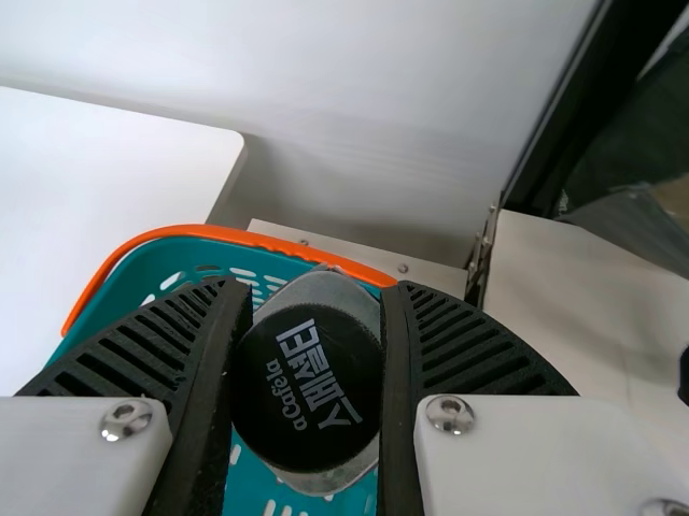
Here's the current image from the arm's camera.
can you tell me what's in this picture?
a gripper with black ribbed fingers is holding an item with a black printed top over a teal basket with an orange handle, next to white surfaces and a pale wall.

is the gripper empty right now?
no, it's holding something

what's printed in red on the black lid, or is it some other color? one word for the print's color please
white

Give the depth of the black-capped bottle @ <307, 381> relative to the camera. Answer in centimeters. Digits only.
10.0

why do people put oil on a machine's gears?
oil cuts down friction so the gears run smoothly and wear out more slowly.

